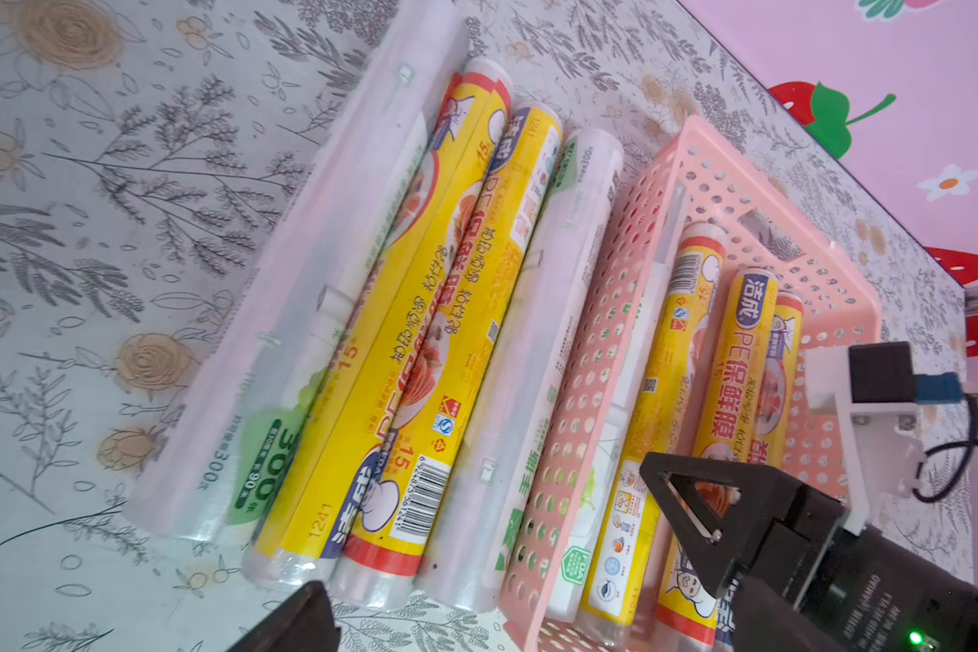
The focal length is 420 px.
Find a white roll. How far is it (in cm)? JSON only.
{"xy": [207, 488], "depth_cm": 16.8}
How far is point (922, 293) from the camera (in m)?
0.599
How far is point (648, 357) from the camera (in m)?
0.309
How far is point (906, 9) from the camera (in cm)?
42.1
